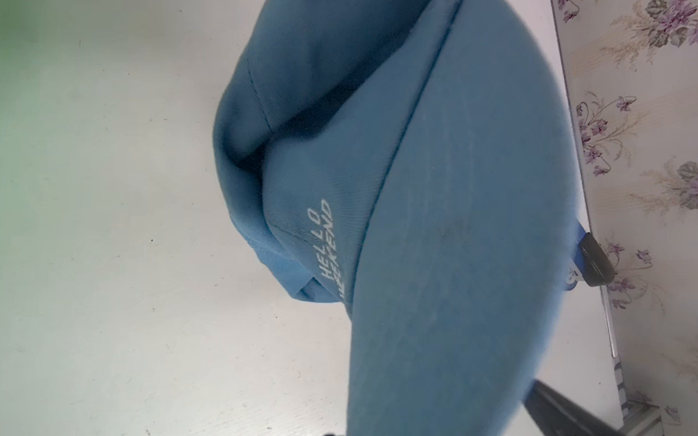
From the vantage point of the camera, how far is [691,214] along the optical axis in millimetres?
513

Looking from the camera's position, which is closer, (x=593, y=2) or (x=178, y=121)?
(x=178, y=121)

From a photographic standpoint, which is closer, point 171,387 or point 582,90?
point 171,387

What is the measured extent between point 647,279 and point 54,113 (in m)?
0.748

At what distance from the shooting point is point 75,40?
29.1 centimetres

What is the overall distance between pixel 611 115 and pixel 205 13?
0.580 metres

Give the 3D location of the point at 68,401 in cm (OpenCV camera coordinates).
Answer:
(-19.9, 12.3, 26.7)

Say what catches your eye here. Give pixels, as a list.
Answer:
- blue baseball cap (407, 196)

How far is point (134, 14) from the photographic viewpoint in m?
0.310

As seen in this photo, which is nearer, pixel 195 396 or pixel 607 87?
pixel 195 396

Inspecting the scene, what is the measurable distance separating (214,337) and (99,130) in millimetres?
173

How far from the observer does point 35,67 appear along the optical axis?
0.916 ft

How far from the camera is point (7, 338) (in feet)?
0.844

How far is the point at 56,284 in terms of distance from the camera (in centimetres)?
27.1

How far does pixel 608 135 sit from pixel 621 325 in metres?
0.292

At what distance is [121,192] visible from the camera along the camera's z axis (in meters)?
0.294

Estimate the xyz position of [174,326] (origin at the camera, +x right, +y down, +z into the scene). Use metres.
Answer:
(-0.138, 0.081, 0.300)

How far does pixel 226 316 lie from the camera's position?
31.7 cm
